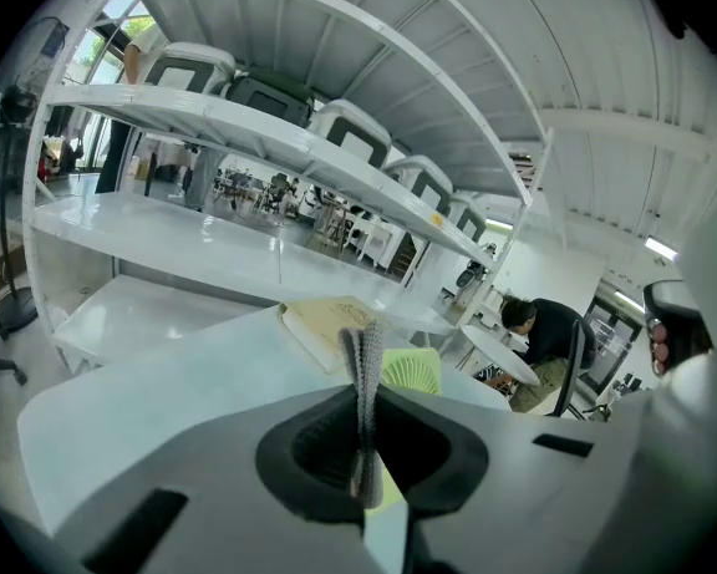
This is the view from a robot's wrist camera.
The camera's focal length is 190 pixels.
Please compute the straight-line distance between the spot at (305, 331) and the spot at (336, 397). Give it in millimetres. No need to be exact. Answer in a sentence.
A string stretched from the spot at (305, 331) to the spot at (336, 397) would measure 233 mm.
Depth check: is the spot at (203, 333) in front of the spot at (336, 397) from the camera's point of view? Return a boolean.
false
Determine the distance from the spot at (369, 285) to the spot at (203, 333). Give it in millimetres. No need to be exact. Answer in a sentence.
The straight-line distance between the spot at (369, 285) and the spot at (203, 333) is 799 mm.
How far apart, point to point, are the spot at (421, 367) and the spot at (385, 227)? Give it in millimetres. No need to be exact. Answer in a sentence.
The spot at (421, 367) and the spot at (385, 227) are 3791 mm apart.
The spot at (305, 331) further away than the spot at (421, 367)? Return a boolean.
true
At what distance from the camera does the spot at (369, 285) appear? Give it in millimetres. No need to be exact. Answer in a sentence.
In camera coordinates, the spot at (369, 285) has a depth of 970 mm.
